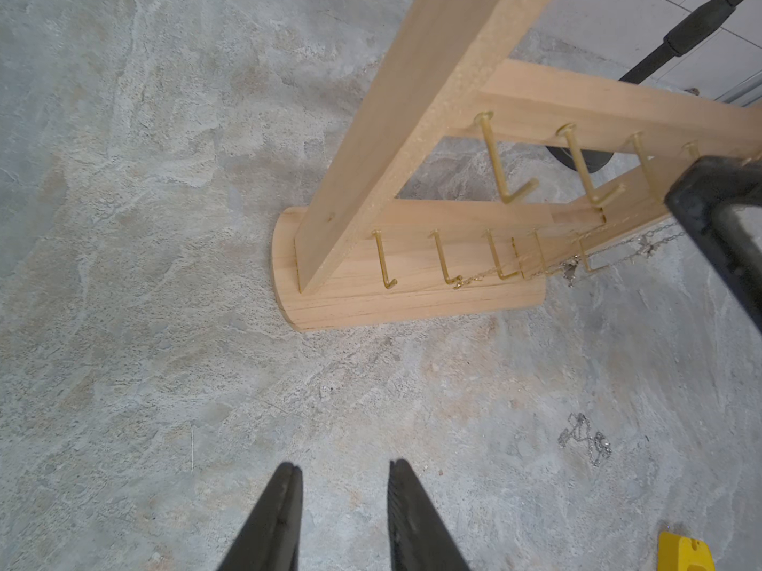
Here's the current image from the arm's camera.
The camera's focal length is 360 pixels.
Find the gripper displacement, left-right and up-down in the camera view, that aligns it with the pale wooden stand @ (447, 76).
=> Right 0.027 metres; up 0.088 metres
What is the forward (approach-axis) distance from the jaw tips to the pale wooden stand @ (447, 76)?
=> 0.044 metres
